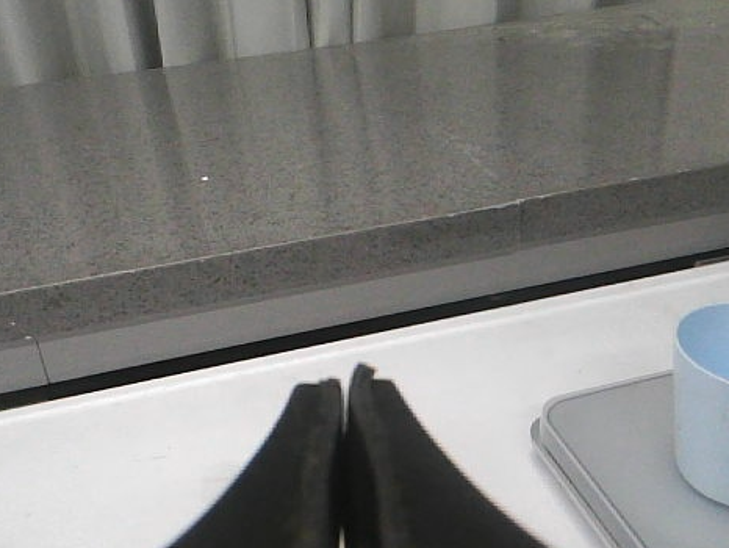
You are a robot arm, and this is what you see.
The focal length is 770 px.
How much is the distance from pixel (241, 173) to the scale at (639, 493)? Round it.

The distance separating pixel (241, 173) and the scale at (639, 493) is roughly 43 centimeters.

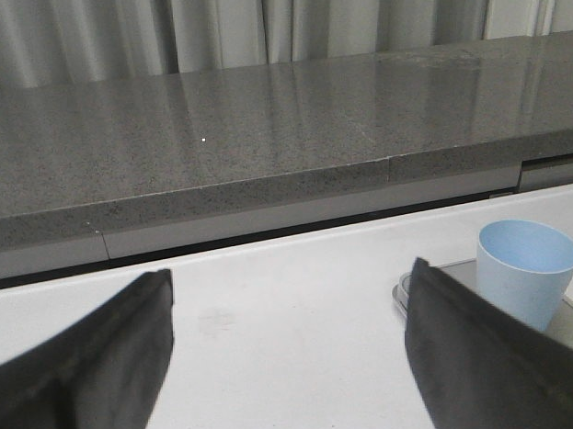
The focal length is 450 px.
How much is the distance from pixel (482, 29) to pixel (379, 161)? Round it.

The distance separating pixel (482, 29) and pixel (379, 161) is roughly 86 centimeters.

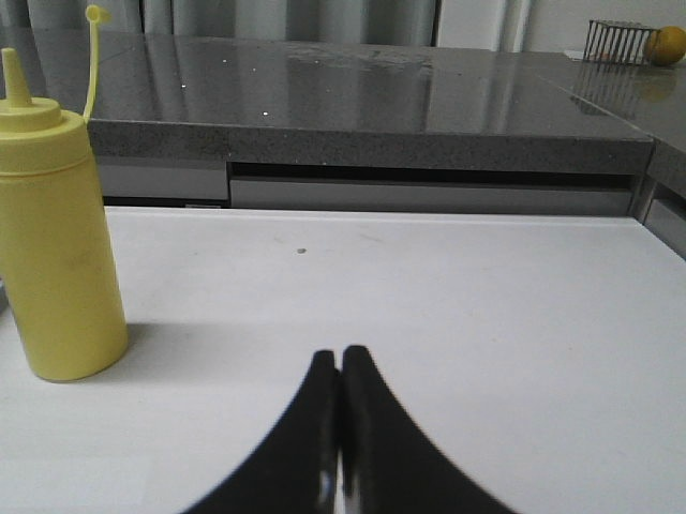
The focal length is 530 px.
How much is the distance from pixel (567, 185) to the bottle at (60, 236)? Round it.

The distance separating pixel (567, 185) and the bottle at (60, 236) is roughly 52 centimeters.

